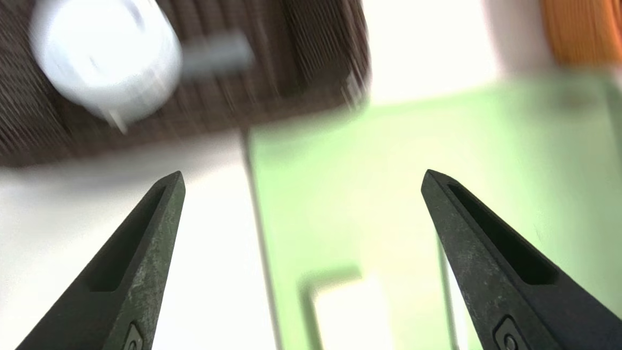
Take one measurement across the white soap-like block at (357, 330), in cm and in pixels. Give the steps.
Actual size ≈ 6.4 cm
Edges: (320, 337), (391, 324)
Size in pixels = √((391 − 320)² + (337 − 324)²) = 72 px
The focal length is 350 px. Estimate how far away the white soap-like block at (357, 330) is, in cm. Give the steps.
Distance = focal length × actual size ÷ size in pixels = 350 × 6.4 ÷ 72 = 31.1 cm
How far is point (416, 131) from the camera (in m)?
0.344
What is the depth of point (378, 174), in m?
0.340
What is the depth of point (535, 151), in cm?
34.8
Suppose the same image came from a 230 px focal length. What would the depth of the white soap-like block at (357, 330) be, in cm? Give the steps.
Distance = focal length × actual size ÷ size in pixels = 230 × 6.4 ÷ 72 = 20.4 cm
